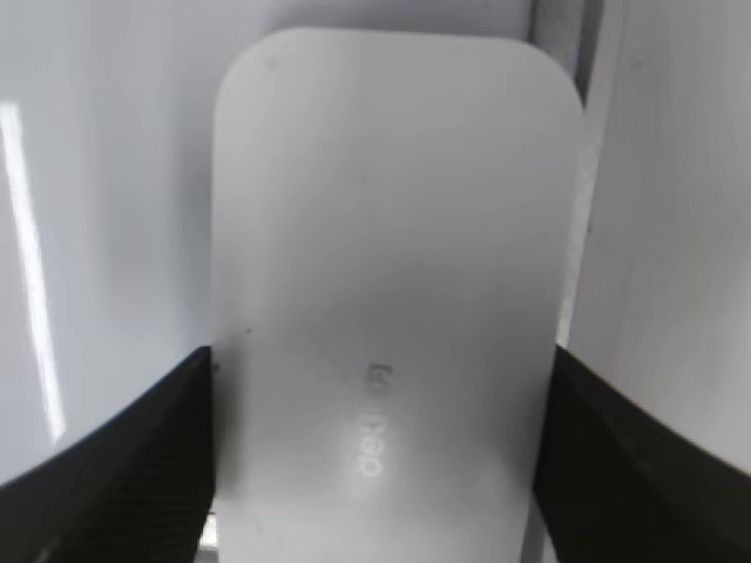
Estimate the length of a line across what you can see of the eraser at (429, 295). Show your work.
Actual span ≈ 6.0 cm
Edges: (216, 295), (560, 295)
Apparent span = 560 - 216 = 344 px
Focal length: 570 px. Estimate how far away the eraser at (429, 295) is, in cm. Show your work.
Distance from the camera = focal length · actual span / apparent span = 570 · 6.0 / 344 = 9.9 cm
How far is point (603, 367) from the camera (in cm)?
15.5
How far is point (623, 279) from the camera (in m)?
0.146
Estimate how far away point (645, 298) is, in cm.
14.8
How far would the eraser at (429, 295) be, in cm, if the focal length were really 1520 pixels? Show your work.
Distance from the camera = focal length · actual span / apparent span = 1520 · 6.0 / 344 = 26.5 cm
